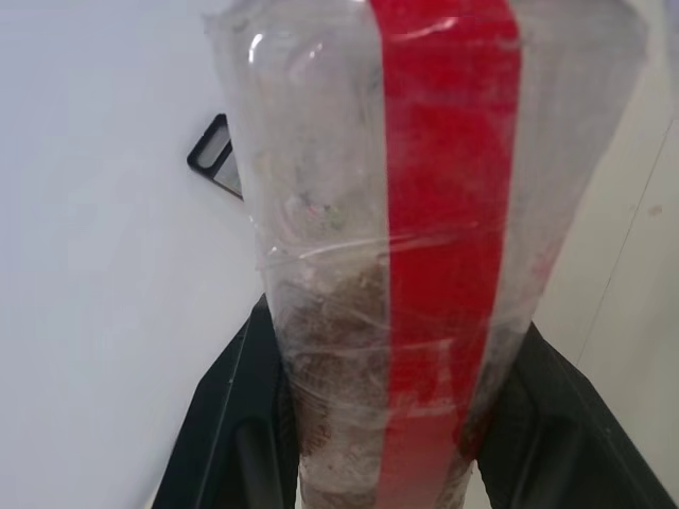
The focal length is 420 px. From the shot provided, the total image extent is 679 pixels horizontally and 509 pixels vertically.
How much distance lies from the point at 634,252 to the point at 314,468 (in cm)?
23.9

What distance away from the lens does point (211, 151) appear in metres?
0.477

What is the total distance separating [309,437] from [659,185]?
10.67 inches

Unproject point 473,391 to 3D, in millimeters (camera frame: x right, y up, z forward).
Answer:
(20, -20, 63)

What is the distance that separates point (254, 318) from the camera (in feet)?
0.236

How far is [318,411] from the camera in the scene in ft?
0.215

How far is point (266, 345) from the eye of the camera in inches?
2.63

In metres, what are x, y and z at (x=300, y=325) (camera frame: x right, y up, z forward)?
(-0.006, -0.010, 0.063)

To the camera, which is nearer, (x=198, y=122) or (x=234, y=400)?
(x=234, y=400)

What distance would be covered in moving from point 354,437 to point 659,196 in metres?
0.262

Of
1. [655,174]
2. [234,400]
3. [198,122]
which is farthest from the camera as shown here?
[198,122]

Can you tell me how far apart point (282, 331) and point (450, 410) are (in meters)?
0.029

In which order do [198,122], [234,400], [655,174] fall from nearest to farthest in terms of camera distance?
[234,400] → [655,174] → [198,122]

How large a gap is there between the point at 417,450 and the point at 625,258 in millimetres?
228

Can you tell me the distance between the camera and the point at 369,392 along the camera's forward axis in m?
0.062

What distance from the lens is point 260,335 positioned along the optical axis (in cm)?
6.8

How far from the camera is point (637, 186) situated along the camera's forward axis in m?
0.251

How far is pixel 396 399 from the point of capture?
63 mm

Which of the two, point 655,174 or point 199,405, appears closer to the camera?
point 199,405

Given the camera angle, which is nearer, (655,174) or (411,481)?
(411,481)

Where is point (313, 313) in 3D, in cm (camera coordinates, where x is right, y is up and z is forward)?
(-0.4, -0.8, 6.1)

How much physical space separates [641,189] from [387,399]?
26.3 centimetres

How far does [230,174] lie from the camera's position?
1.552 ft
